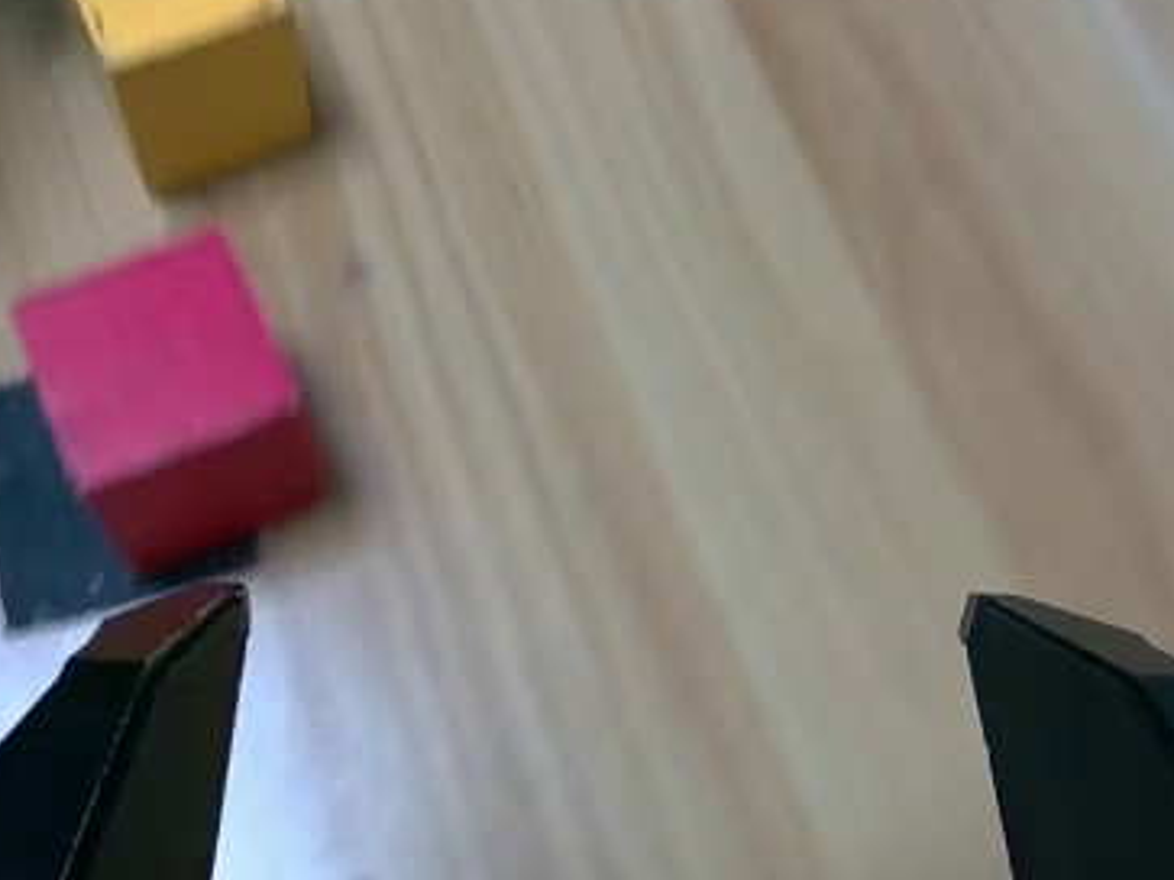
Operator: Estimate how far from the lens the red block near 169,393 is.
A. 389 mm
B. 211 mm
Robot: B. 211 mm
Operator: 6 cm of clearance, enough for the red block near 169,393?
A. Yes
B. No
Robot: A. Yes
